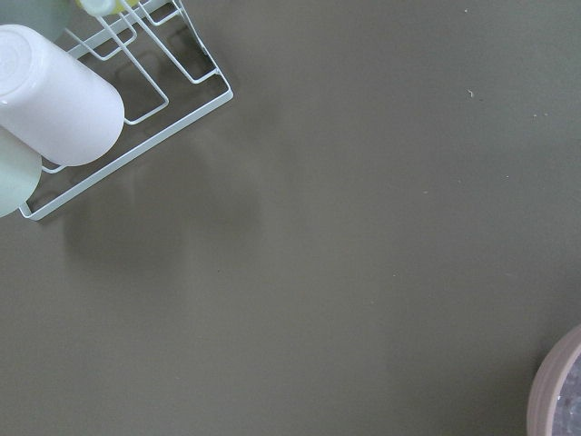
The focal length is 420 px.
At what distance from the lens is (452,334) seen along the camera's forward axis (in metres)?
0.358

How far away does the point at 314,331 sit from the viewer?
0.366 m

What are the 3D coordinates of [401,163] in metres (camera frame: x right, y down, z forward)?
(0.102, -0.052, 0.388)

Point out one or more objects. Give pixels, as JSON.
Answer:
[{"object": "cup rack", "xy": [128, 101]}]

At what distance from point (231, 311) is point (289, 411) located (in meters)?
0.097

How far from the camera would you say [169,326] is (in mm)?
376

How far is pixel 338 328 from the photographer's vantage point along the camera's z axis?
0.365 m

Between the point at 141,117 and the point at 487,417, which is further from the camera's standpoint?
the point at 141,117

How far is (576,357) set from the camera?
0.983 feet

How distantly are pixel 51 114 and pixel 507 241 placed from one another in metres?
0.368

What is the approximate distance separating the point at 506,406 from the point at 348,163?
0.244 m

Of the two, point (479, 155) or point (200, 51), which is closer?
point (479, 155)

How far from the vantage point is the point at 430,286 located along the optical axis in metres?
0.366

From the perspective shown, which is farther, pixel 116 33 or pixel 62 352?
pixel 116 33

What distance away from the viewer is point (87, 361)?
0.375m

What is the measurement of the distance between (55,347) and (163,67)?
28.3 cm

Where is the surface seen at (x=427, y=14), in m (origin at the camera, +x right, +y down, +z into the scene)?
(0.134, -0.202, 0.413)

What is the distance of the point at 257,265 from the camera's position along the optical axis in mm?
380
